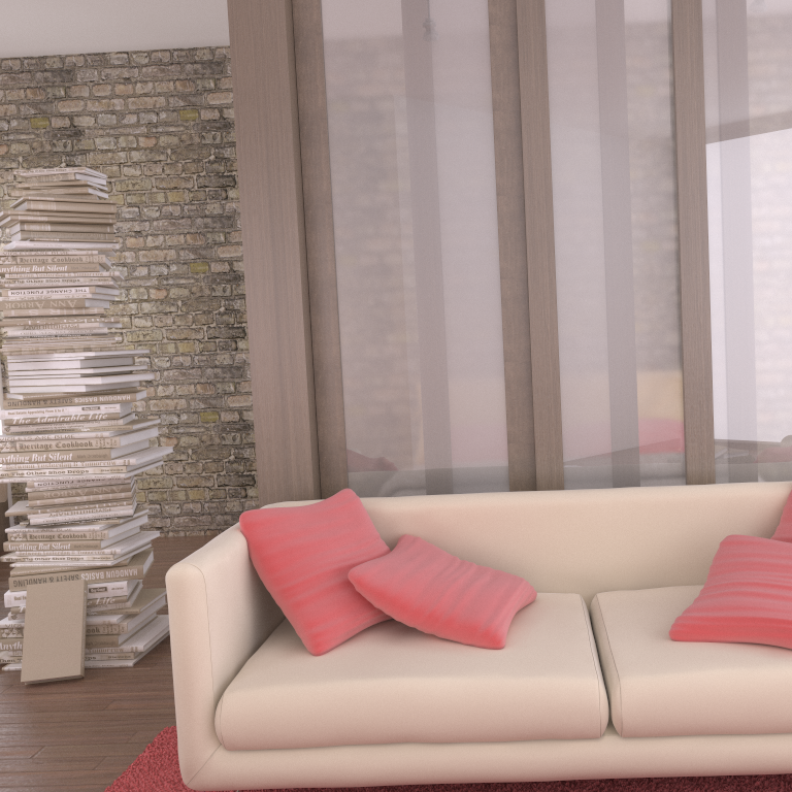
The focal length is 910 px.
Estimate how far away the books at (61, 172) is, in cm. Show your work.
Edge pixels: (14, 171), (106, 174)
True size: about 39.4 cm
Apparent size = sqrt((106 - 14)^2 + (174 - 171)^2) = 92 px
Depth = focal length * true size / apparent size = 910 * 39.4 / 92 = 389.7 cm
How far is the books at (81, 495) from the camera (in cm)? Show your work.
Edge pixels: (28, 500), (135, 489)
True size: about 46.7 cm
Apparent size = sqrt((135 - 28)^2 + (500 - 489)^2) = 108 px
Depth = focal length * true size / apparent size = 910 * 46.7 / 108 = 393.5 cm
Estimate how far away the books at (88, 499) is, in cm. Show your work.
Edge pixels: (28, 501), (134, 496)
True size: about 46.7 cm
Apparent size = sqrt((134 - 28)^2 + (501 - 496)^2) = 106 px
Depth = focal length * true size / apparent size = 910 * 46.7 / 106 = 400.9 cm
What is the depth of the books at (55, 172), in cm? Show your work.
Edge pixels: (15, 173), (106, 175)
True size: about 39.3 cm
Apparent size = sqrt((106 - 15)^2 + (175 - 173)^2) = 91 px
Depth = focal length * true size / apparent size = 910 * 39.3 / 91 = 393.0 cm
